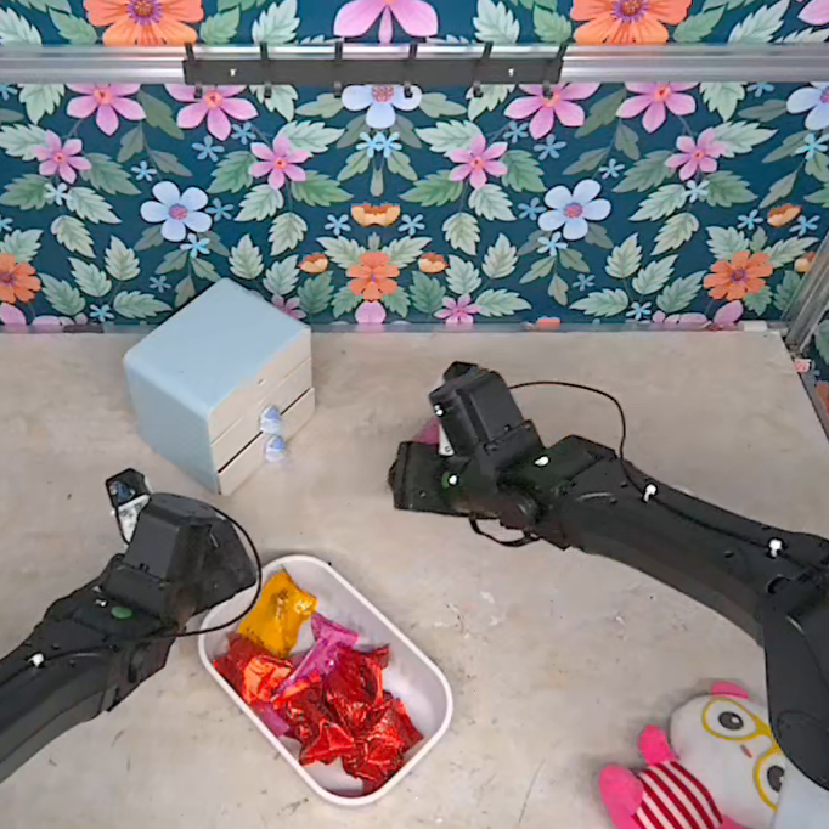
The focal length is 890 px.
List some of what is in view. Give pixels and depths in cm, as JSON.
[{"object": "pale blue mini drawer cabinet", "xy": [227, 378], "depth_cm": 97.8}]
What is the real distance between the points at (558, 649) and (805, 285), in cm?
63.7
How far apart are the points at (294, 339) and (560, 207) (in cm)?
38.9
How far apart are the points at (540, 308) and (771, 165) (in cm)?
32.8
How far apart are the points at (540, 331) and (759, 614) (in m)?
0.771
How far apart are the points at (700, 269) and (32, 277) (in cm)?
89.9
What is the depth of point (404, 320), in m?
1.257
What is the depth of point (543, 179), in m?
1.090
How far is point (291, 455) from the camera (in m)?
1.085
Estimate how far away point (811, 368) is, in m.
1.243
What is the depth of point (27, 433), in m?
1.117
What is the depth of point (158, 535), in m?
0.688
